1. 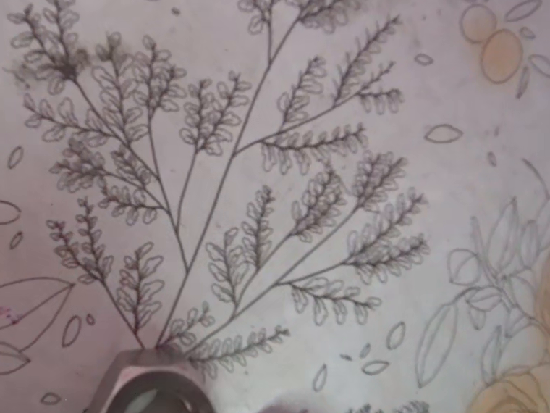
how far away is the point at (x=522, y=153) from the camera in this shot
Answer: 138 millimeters
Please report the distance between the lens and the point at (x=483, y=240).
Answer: 135 millimeters
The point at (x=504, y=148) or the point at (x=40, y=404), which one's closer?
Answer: the point at (x=40, y=404)
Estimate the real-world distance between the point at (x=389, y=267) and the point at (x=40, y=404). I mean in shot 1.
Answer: 83 millimeters
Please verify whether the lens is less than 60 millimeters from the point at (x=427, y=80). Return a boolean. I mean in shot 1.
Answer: false
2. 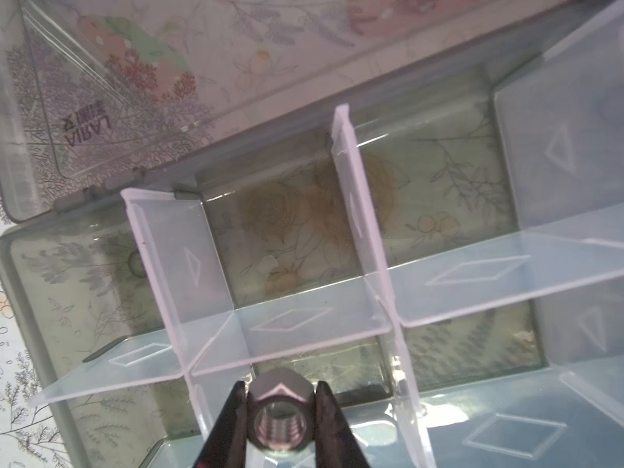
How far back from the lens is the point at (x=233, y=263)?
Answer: 139 millimeters
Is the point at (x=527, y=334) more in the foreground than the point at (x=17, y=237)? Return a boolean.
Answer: false
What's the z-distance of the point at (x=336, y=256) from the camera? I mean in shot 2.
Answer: 137 millimeters
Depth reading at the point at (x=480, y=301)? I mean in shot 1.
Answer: 135 millimeters
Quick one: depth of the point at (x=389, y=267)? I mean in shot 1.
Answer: 125 millimeters
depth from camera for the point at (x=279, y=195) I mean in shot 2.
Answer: 135 millimeters
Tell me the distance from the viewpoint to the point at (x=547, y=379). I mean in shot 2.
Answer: 129 millimeters
